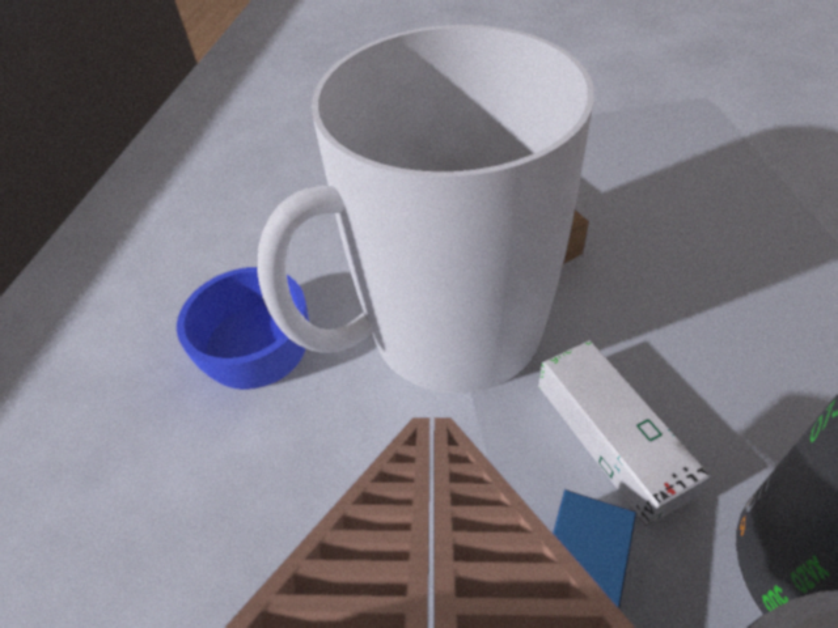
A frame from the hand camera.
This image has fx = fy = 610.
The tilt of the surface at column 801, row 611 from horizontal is 44 deg.
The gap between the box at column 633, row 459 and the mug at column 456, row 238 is 1.0 cm.
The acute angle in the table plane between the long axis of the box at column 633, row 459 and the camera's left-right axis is 63 deg.
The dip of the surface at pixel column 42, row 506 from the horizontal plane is 0 deg.
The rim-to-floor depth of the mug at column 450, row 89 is 12.5 cm.
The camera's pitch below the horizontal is 50 deg.
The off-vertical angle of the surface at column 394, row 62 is 0 deg.
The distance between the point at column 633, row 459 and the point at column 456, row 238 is 11.2 cm.
